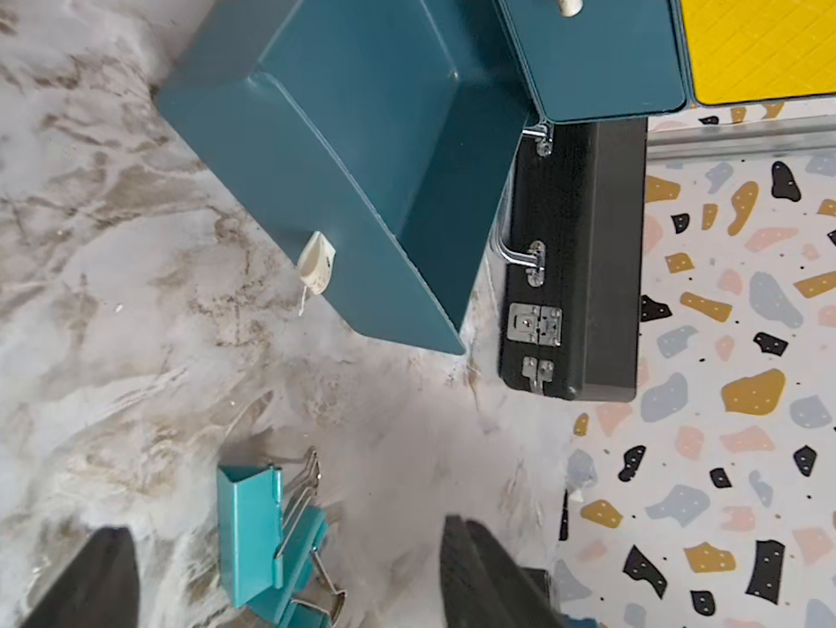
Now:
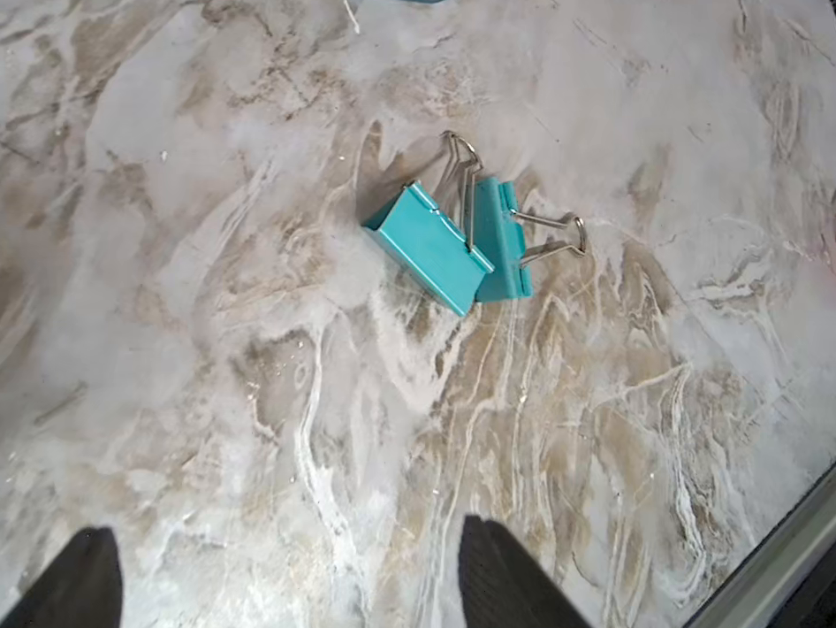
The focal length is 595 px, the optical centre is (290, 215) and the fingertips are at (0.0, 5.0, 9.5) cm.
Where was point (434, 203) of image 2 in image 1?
[280, 497]
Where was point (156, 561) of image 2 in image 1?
out of view
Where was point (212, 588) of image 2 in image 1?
out of view
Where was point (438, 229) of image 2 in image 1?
[269, 518]
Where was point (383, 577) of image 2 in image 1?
out of view
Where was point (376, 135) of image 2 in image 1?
[264, 402]
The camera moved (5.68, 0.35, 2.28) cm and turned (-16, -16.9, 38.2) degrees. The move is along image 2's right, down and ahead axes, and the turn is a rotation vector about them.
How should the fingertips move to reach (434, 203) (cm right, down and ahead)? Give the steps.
Same point in image 1: (280, 497)
Lens distortion: small, but non-square pixels can throw off triangulation
Depth ≈ 23.5 cm
Right of the camera = (x - centre x) · depth / focal length = (434 - 290) · 23.5 / 595 = 5.7 cm
Down from the camera = (y - centre y) · depth / focal length = (203 - 215) · 23.5 / 595 = -0.5 cm
Offset = (right, down, depth) - fingertips = (5.7, -0.5, 23.5) - (0.0, 5.0, 9.5) = (5.7, -5.5, 14.0) cm
Is that point where the fingertips would close? no
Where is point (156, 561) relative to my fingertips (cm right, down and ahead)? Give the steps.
Same point in image 1: out of view, so can't triangulate
Depth ≈ 18.9 cm
Right of the camera ≈ -4.2 cm
Down from the camera ≈ 10.2 cm
Offset = (right, down, depth) - fingertips = (-4.2, 10.2, 18.9) - (0.0, 5.0, 9.5) = (-4.2, 5.2, 9.4) cm
Is that point where the fingertips would close? no
